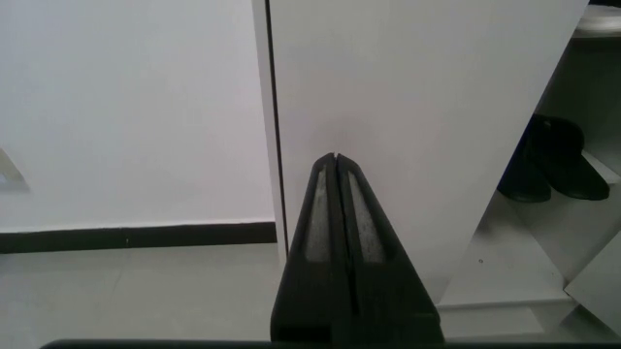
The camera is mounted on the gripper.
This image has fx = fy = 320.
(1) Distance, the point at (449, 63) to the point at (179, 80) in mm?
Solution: 415 millimeters
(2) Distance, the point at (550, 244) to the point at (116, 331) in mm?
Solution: 828 millimeters
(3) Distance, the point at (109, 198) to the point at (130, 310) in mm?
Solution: 236 millimeters
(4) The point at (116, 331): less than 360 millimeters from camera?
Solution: no
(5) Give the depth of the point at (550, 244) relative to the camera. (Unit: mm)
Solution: 563 millimeters
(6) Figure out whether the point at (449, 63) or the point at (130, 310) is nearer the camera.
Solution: the point at (449, 63)
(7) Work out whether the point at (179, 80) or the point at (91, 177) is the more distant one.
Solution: the point at (91, 177)
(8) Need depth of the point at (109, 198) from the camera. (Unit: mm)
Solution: 656 millimeters
